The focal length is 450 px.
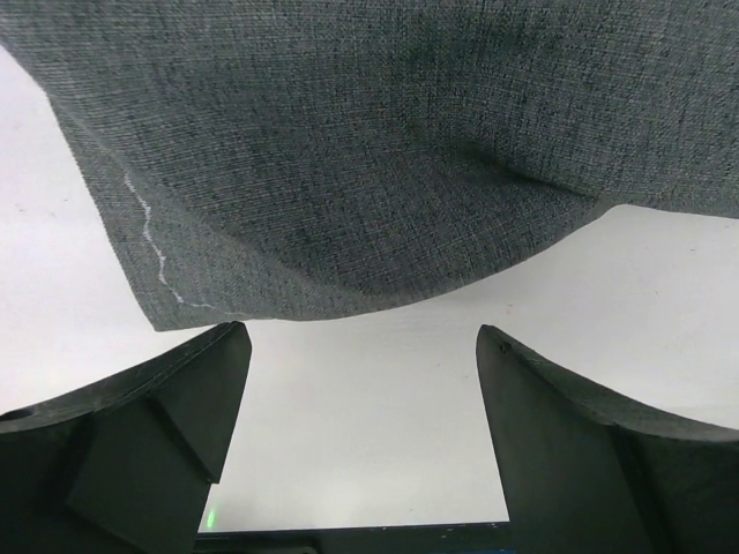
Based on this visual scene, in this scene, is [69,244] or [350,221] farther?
[69,244]

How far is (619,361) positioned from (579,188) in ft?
0.43

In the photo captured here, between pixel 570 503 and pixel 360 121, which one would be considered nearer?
pixel 570 503

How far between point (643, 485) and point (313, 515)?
1.191 feet

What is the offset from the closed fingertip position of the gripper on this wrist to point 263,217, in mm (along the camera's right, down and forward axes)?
(-31, -35, 2)

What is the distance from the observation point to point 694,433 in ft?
0.20

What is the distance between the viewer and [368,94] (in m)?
0.14

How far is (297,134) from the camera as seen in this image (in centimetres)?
14.6

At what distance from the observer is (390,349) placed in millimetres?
234

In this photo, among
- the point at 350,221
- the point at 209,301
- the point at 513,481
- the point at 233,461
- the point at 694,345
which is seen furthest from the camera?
the point at 233,461

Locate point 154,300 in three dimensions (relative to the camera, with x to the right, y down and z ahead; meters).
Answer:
(-0.092, 0.011, 0.195)

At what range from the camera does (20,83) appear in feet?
0.49

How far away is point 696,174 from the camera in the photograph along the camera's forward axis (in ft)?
0.47

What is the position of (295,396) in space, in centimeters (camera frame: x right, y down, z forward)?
(-4.4, 7.0, 26.3)

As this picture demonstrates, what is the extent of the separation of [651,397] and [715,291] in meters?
0.08

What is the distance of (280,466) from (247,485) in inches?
1.55

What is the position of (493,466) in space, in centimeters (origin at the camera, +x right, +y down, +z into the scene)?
(8.5, 13.3, 31.3)

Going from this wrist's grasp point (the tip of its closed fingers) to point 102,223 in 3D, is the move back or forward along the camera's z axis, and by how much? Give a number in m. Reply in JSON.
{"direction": "forward", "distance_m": 0.034}

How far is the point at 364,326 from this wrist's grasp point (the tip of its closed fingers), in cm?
7.2

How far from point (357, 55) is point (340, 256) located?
63 mm

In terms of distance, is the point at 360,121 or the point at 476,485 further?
the point at 476,485

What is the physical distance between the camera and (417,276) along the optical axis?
162mm

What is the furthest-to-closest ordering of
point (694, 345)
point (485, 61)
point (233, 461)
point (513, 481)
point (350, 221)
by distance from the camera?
point (233, 461)
point (694, 345)
point (350, 221)
point (485, 61)
point (513, 481)

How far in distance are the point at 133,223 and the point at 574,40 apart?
6.25 inches

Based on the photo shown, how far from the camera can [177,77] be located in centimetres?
13.3

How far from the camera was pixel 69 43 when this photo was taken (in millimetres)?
126

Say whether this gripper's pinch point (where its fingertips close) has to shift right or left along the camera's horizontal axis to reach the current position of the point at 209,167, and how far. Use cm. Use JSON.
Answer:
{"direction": "left", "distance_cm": 4.6}
